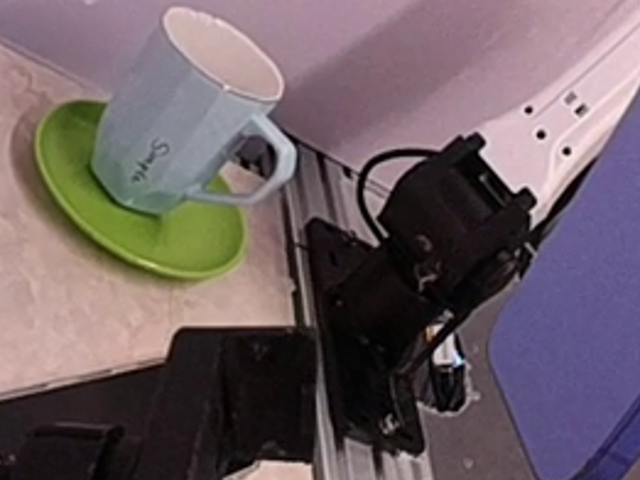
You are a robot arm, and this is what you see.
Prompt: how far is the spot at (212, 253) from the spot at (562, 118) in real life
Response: around 0.229 m

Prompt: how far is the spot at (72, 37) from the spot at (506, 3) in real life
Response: around 0.357 m

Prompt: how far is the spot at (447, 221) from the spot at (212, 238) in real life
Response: around 0.151 m

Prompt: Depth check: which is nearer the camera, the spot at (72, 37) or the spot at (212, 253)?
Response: the spot at (212, 253)

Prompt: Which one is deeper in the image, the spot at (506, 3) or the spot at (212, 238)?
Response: the spot at (506, 3)

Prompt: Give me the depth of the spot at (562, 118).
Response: around 0.490 m

